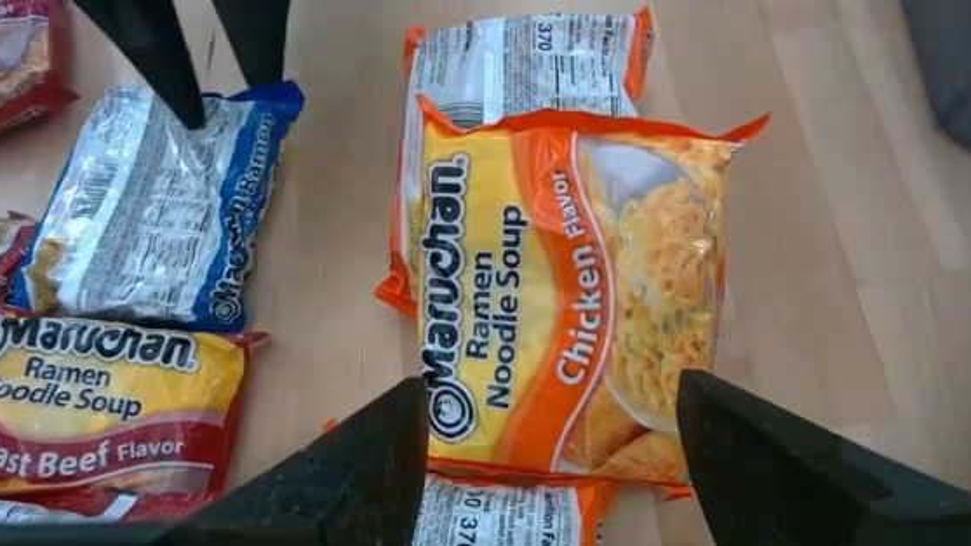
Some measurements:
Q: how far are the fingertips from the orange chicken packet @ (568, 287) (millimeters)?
Around 83 mm.

